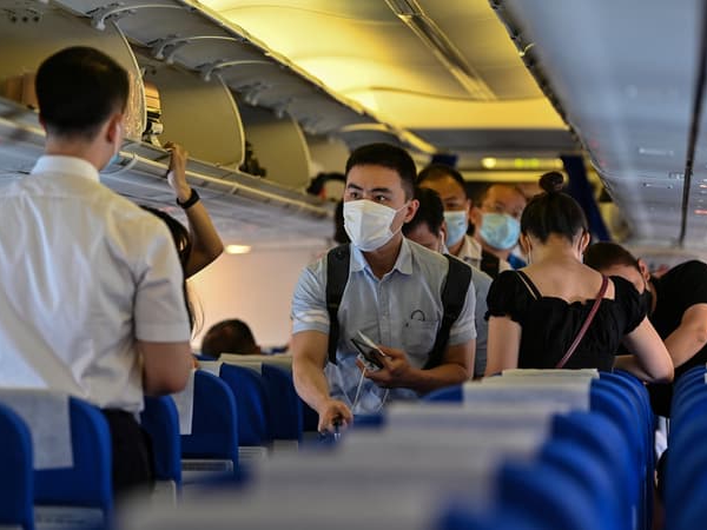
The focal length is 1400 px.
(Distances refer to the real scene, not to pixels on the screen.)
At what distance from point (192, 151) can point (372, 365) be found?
6271 millimetres

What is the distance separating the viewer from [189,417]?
20.3ft

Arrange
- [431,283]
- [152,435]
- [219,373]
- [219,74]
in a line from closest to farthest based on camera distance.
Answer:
[152,435] < [431,283] < [219,373] < [219,74]

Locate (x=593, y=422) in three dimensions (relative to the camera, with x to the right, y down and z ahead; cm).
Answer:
(55, 36, 319)

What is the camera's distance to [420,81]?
17.6 meters

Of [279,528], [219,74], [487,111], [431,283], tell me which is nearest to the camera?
[279,528]

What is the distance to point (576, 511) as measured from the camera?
87.2 inches

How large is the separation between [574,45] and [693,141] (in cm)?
256

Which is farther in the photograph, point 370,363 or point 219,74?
point 219,74

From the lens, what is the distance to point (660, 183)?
32.0 ft

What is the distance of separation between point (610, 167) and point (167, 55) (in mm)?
3398

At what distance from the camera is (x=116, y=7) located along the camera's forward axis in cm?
873

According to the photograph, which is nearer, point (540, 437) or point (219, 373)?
point (540, 437)

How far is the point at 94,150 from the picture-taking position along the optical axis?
4.32 meters

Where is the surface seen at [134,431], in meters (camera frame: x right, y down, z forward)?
(-0.67, 0.51, 4.30)

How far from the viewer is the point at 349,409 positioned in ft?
19.3

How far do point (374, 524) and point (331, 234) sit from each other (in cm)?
1594

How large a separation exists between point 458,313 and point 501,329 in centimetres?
21

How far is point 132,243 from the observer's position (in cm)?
418

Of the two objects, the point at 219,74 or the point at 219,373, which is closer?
the point at 219,373

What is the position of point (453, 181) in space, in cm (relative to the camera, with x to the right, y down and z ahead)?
(67, -56, 937)

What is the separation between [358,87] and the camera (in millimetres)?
18193

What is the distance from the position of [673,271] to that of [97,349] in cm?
485
